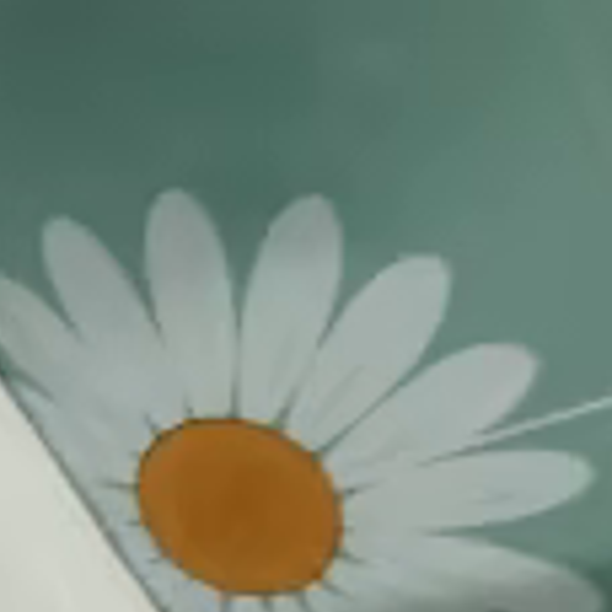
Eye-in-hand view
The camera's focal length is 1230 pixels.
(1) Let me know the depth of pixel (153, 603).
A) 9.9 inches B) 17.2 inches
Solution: A
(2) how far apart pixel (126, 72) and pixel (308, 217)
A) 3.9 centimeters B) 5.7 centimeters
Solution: A
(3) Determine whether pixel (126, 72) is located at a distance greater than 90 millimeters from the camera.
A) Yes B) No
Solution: A
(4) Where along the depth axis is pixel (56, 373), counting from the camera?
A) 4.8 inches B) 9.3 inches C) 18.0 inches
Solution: B
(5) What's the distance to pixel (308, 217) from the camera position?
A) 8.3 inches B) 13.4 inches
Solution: A
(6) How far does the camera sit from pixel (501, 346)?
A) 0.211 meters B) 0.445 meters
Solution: A
